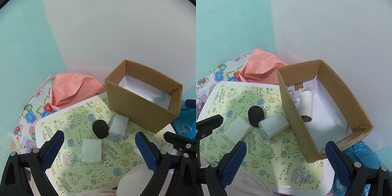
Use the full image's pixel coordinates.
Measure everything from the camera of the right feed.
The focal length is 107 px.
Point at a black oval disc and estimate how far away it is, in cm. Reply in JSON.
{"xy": [256, 116], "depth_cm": 30.6}
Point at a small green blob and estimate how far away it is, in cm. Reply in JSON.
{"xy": [266, 152], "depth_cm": 29.0}
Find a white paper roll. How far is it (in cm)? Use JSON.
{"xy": [305, 105], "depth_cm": 30.3}
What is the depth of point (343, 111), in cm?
23.3
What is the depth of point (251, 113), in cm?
30.5
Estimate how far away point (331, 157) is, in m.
0.093
